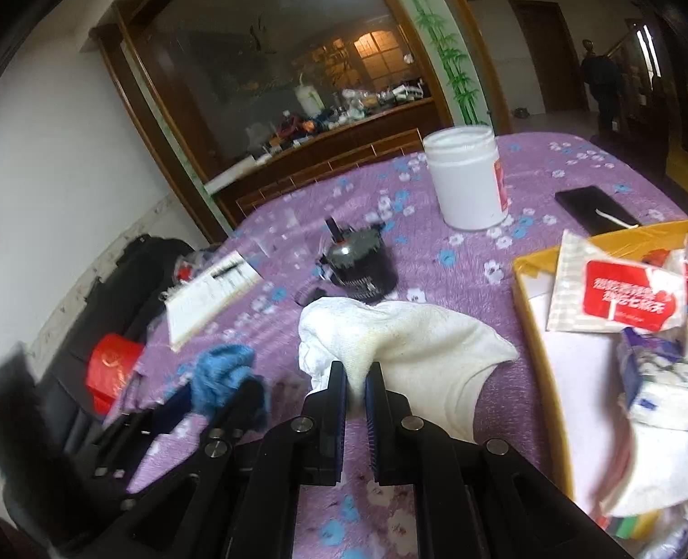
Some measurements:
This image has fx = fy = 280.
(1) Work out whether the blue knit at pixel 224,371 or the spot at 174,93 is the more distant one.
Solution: The spot at 174,93
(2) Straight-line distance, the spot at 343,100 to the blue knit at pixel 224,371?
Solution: 1270mm
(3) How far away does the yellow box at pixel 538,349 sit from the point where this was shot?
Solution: 129mm
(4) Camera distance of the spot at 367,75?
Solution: 1012mm
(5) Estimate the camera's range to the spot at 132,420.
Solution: 118mm
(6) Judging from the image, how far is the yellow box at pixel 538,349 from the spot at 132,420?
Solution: 247mm
